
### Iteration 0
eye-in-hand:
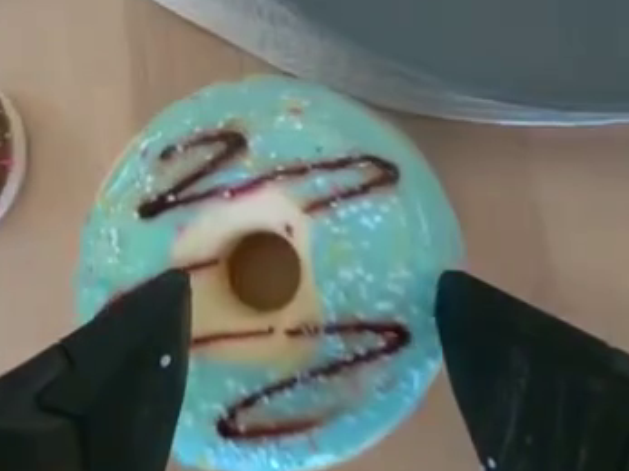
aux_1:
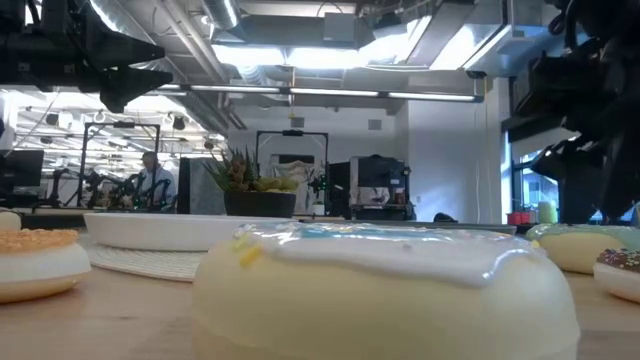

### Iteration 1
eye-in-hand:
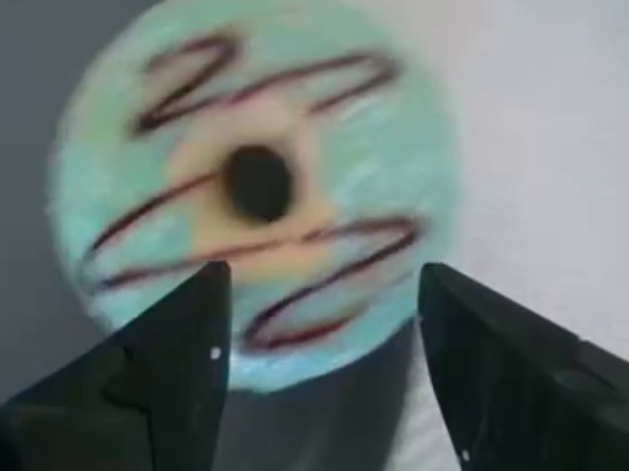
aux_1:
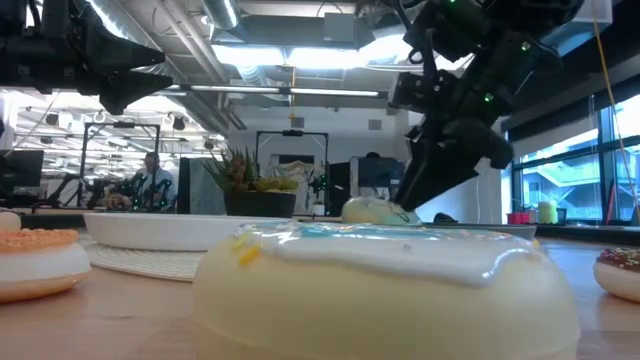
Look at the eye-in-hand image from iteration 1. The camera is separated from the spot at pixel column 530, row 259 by 18 cm.
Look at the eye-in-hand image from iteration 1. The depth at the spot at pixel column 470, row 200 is 17 cm.
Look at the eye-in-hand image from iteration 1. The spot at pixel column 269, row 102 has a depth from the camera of 12 cm.
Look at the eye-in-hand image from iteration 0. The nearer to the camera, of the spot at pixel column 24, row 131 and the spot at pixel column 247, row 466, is the spot at pixel column 247, row 466.
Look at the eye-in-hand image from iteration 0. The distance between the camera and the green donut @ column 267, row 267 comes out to 12 cm.
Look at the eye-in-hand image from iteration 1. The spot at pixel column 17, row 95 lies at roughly 13 cm from the camera.
